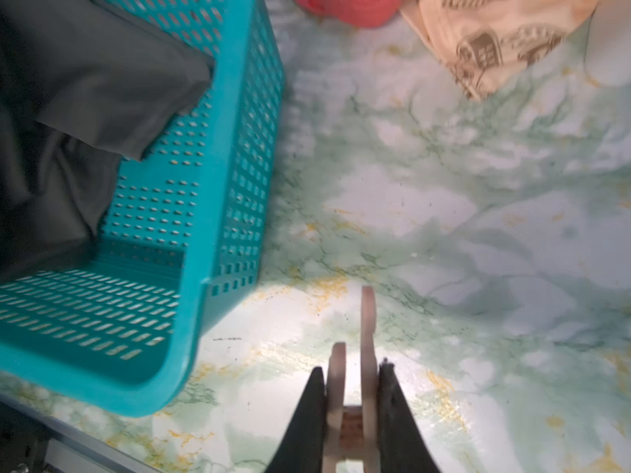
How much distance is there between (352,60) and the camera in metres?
0.226

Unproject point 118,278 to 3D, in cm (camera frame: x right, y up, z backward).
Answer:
(-16.1, -3.2, -23.6)

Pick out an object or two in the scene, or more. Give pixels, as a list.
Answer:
- beige-pink clothespin (367, 328)

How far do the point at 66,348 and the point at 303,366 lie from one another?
0.458 ft

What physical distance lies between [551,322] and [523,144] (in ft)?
0.383

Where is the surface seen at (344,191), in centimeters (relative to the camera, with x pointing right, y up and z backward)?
(2.6, 3.5, -21.4)

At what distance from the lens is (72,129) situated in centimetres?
24.8

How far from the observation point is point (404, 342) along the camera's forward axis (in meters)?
0.190

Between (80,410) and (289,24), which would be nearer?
(289,24)

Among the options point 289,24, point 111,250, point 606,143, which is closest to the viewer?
point 606,143

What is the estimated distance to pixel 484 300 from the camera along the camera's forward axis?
0.175 metres

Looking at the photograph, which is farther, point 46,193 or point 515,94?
point 46,193

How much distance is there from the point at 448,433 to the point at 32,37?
41.0 cm

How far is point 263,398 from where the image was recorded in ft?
0.721

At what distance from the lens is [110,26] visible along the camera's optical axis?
0.225 meters

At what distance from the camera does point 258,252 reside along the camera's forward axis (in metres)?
0.223

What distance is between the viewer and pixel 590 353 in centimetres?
15.4

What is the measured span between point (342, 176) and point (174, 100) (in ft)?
0.570
